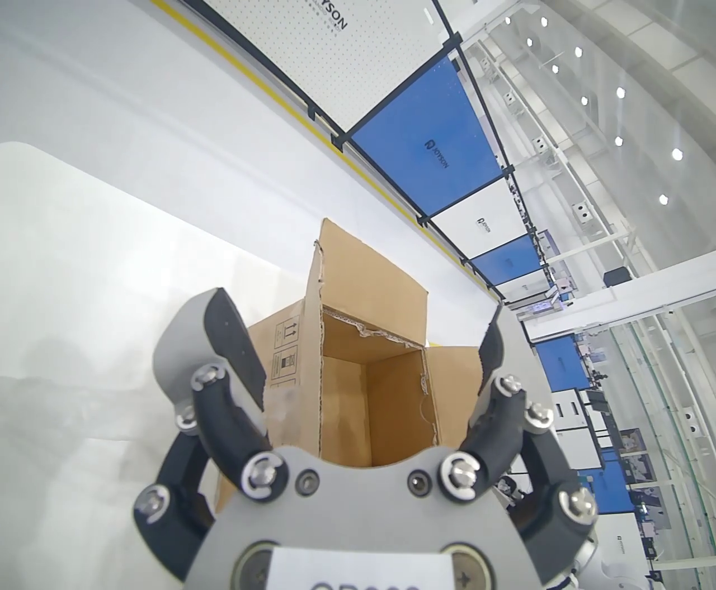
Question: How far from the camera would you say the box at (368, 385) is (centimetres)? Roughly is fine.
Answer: Approximately 58 cm.

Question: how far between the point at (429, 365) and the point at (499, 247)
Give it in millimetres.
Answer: Approximately 3892 mm.

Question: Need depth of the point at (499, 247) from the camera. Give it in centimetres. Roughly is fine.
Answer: Approximately 385 cm.

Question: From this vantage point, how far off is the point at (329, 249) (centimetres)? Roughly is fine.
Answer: Approximately 37 cm.

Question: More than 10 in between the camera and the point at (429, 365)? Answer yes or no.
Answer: Yes.

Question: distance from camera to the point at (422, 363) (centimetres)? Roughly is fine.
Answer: Approximately 51 cm.

